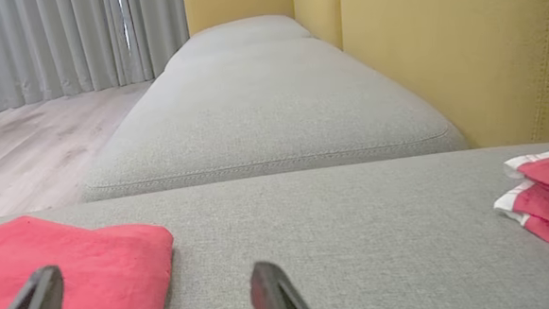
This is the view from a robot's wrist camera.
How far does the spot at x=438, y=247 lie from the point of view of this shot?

317 mm

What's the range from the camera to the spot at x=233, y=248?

328 mm

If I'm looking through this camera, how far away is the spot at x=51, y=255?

253 mm

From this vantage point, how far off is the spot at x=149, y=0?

3524 mm

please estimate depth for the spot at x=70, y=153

2041 mm

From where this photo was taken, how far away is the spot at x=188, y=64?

1400 mm

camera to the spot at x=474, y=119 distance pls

721 mm

